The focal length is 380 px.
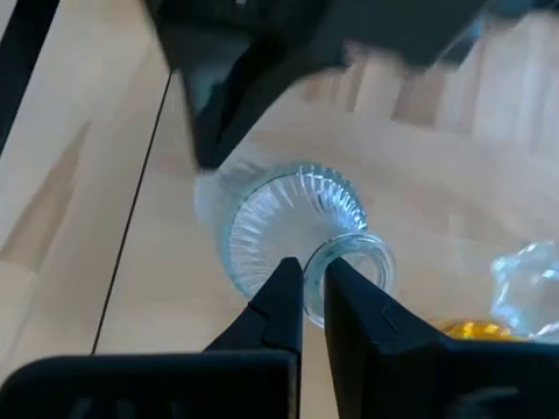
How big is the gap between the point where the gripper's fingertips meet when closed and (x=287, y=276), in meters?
0.021

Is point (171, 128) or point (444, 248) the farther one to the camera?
point (171, 128)

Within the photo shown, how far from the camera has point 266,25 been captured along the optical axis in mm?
123

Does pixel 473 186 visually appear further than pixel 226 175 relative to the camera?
Yes

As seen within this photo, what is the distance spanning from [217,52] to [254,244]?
65mm

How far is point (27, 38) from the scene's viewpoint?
292mm

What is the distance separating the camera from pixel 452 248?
0.816ft

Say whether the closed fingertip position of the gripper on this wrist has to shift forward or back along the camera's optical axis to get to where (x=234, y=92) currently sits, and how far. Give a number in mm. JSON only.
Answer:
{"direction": "forward", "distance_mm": 35}

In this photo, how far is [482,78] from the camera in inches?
13.03

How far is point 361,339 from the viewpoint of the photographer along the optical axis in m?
0.064

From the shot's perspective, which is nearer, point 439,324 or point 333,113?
point 439,324

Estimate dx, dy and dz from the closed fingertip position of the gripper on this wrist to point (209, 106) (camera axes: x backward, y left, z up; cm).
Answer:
(-3.6, 3.6, 5.8)

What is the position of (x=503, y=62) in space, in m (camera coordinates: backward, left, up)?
(-0.337, -0.200, 0.131)

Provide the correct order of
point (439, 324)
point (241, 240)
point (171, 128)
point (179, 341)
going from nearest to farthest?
point (241, 240) < point (439, 324) < point (179, 341) < point (171, 128)

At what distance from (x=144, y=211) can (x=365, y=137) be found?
0.591ft

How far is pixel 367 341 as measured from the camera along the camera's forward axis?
0.061 m

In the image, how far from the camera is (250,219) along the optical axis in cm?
13.0

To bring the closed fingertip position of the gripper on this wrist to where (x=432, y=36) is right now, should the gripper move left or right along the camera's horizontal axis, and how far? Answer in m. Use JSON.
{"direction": "right", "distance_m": 0.023}

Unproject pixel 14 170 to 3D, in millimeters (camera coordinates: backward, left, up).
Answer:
(-271, 193, 28)

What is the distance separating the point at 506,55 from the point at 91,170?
0.364m

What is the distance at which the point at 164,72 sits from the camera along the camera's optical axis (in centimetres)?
29.9

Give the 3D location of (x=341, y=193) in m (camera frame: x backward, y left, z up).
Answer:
(-0.125, -0.020, 0.005)

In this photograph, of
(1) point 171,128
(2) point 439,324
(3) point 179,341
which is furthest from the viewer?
(1) point 171,128

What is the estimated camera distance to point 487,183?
27.9 centimetres

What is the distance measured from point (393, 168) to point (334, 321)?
0.230 m

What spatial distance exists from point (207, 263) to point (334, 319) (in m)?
0.201

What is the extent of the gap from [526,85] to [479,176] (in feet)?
0.384
